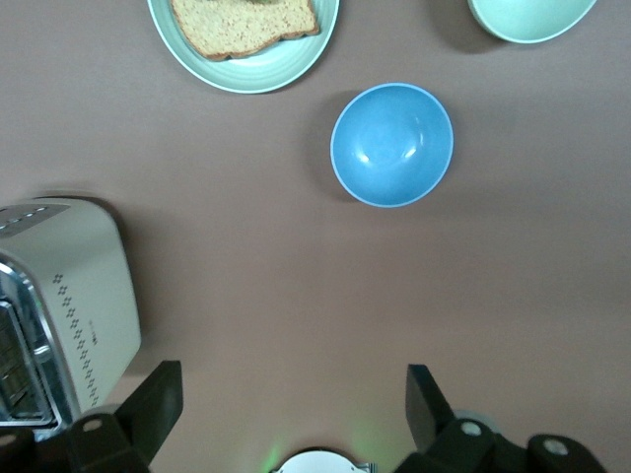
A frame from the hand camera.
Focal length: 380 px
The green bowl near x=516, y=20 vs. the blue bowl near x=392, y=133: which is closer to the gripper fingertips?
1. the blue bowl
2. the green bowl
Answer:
1.
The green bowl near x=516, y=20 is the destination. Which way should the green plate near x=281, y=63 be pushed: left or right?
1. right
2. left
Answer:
1.
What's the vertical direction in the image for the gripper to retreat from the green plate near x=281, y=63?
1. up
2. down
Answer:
2.
